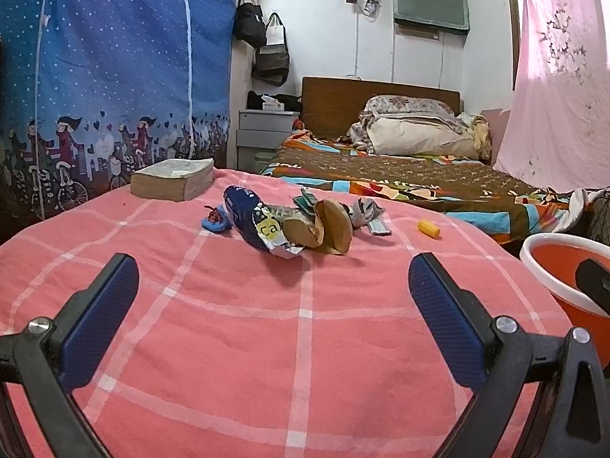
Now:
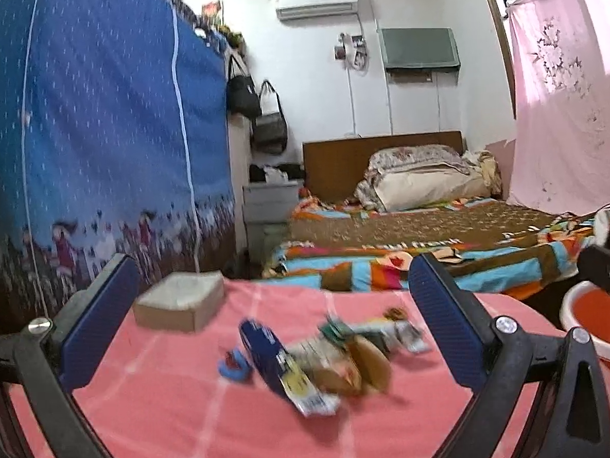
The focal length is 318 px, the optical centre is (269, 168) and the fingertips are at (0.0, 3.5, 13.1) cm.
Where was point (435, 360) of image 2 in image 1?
[393, 240]
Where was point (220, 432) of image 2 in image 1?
[196, 268]
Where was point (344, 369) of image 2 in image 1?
[311, 224]
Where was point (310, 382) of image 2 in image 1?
[280, 230]
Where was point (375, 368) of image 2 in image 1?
[337, 223]
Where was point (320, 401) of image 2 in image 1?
[287, 246]
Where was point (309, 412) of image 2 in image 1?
[276, 249]
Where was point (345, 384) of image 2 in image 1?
[310, 235]
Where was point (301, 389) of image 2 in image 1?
[272, 234]
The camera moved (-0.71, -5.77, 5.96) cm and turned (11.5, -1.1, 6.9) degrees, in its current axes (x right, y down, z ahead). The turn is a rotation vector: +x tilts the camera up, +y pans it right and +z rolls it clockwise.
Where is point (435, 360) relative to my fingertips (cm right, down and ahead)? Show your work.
In image 1: (393, 240)
Lens distortion: too large to triangulate
Depth ≈ 21.9 cm
Right of the camera ≈ 15.1 cm
Down from the camera ≈ 17.4 cm
Offset = (right, down, depth) − fingertips = (15.1, 17.4, 21.9) − (0.0, 3.5, 13.1) = (15.1, 13.9, 8.8) cm
Would closing now pinch that exact spot? no
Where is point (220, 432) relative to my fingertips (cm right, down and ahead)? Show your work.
In image 1: (196, 268)
Lens distortion: too large to triangulate
Depth ≈ 17.3 cm
Right of the camera ≈ -3.7 cm
Down from the camera ≈ 19.7 cm
Offset = (right, down, depth) − fingertips = (-3.7, 19.7, 17.3) − (0.0, 3.5, 13.1) = (-3.7, 16.2, 4.2) cm
Would closing now pinch that exact spot? no
